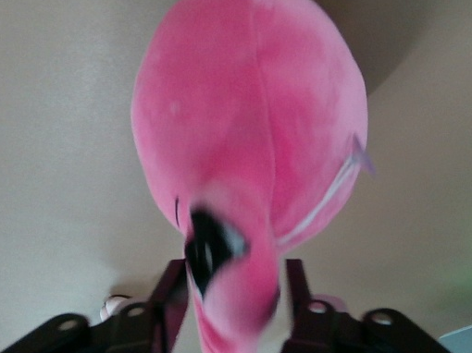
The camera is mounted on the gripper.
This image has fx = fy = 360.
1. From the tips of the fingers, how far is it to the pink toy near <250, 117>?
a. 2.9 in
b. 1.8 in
a
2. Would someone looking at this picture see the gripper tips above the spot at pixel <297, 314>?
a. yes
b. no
a
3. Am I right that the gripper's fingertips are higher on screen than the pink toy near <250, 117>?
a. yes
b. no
b
